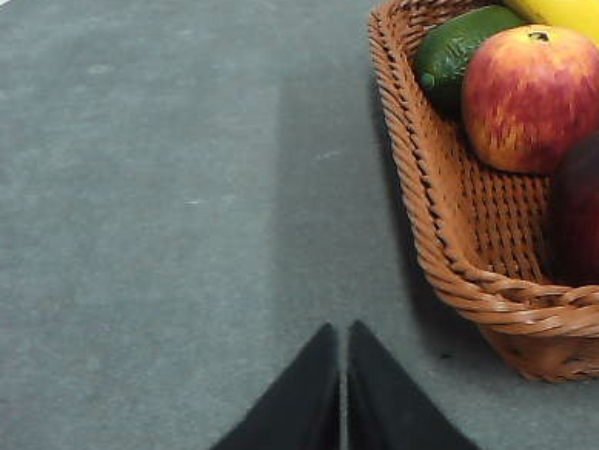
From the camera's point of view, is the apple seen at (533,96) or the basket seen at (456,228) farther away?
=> apple
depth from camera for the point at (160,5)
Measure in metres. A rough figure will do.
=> 0.65
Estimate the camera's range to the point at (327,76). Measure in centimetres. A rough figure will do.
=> 49
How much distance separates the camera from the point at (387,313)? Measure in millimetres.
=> 296
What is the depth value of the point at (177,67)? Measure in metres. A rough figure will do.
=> 0.53
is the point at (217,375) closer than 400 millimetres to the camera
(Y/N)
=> Y
